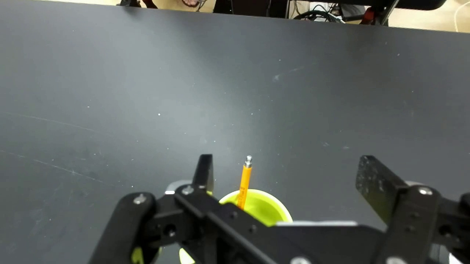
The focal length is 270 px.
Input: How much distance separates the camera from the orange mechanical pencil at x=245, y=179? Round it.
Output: 10 inches.
